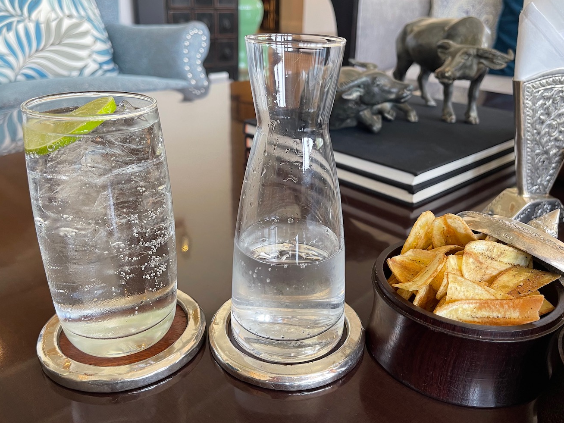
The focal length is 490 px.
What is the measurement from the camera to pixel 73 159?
30 centimetres

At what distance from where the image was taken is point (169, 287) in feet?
1.14

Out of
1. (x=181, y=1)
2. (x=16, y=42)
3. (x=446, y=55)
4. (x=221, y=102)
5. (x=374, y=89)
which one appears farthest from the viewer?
(x=181, y=1)

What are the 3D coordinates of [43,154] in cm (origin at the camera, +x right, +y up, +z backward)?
(-14, 3, -29)

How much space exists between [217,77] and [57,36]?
1035 millimetres

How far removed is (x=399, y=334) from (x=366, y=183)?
14.5 inches

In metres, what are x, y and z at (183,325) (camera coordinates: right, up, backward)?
(-0.08, -0.09, -0.38)

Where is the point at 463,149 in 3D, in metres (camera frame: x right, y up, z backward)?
(0.27, 0.09, -0.72)

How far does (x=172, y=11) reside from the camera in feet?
9.70

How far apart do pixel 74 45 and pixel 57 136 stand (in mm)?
1935

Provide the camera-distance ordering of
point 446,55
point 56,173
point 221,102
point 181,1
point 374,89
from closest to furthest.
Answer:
point 56,173
point 374,89
point 446,55
point 221,102
point 181,1

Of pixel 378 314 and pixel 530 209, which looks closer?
pixel 378 314

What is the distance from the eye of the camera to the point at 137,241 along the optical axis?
0.32 metres

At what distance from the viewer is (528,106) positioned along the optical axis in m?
0.55

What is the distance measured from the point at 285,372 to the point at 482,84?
172cm

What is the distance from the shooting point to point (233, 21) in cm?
327

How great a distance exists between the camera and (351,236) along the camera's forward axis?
0.55 m

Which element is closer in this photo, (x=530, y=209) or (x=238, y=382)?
(x=238, y=382)

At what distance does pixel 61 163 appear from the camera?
11.7 inches

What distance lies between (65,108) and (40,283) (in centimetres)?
19

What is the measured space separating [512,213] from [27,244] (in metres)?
0.54

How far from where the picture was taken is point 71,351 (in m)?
0.35

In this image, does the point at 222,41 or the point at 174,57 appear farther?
the point at 222,41
